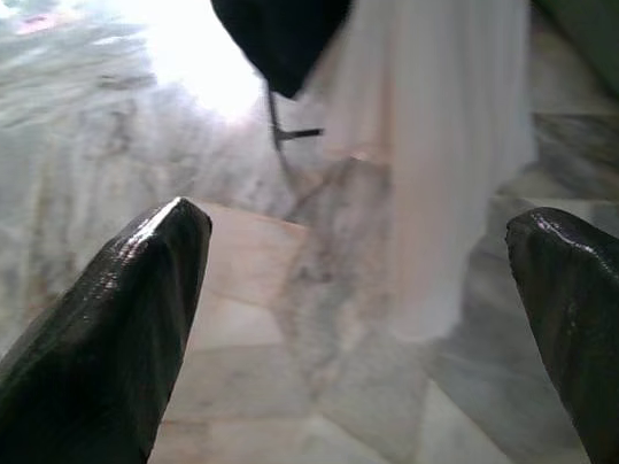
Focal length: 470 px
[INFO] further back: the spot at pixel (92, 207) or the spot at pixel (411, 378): The spot at pixel (92, 207).
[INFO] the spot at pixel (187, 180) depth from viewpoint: 108.9 cm.
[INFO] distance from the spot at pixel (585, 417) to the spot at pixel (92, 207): 112.2 cm.
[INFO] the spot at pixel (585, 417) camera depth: 7.6 cm.
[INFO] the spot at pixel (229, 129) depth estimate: 119.5 cm.
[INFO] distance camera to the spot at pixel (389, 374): 79.5 cm.
